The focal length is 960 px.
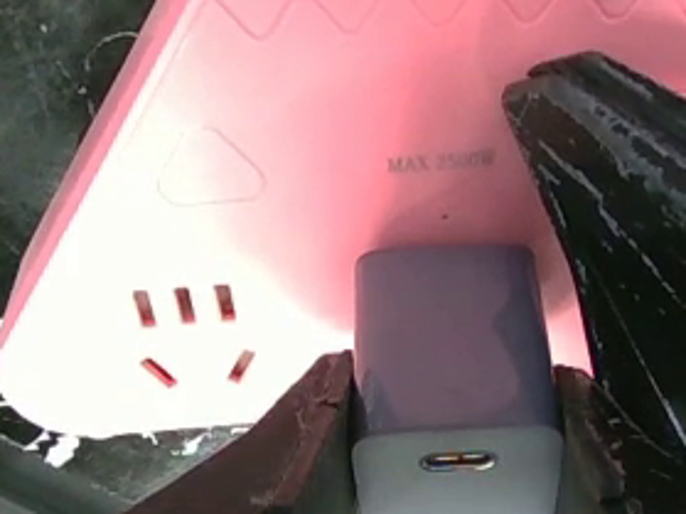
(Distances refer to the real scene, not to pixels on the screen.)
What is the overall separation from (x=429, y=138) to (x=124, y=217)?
0.152 ft

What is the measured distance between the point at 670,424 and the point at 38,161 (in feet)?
0.432

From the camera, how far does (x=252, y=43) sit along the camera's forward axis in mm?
129

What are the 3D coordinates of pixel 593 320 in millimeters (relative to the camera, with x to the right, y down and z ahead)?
(36, 9, 135)

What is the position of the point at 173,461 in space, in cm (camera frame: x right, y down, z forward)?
(-4.2, 5.2, 25.1)

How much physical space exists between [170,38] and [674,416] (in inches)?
3.37

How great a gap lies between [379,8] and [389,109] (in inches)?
0.58

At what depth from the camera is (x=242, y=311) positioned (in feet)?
0.515

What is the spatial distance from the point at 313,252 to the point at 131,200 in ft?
0.090

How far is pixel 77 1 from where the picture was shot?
0.177 meters

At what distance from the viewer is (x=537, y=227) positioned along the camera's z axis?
0.144 meters

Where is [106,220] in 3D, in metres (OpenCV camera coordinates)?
(-0.034, -0.005, 0.146)

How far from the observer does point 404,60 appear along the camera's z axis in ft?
0.426

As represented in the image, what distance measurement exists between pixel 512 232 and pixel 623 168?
0.106 ft

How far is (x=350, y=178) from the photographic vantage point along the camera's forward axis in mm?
141

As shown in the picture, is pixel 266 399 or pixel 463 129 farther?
pixel 266 399

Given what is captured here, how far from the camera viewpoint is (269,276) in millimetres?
152

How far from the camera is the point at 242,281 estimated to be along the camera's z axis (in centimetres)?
15.3

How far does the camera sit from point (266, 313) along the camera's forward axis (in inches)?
6.20
